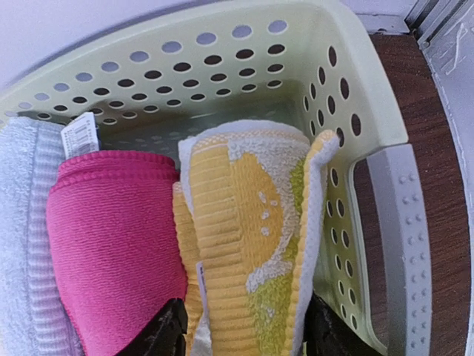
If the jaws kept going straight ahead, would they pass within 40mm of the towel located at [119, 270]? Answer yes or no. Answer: no
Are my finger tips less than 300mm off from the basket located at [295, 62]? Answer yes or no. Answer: yes
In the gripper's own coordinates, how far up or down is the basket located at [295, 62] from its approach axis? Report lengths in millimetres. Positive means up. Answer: 93
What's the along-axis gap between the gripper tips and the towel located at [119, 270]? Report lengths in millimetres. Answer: 5
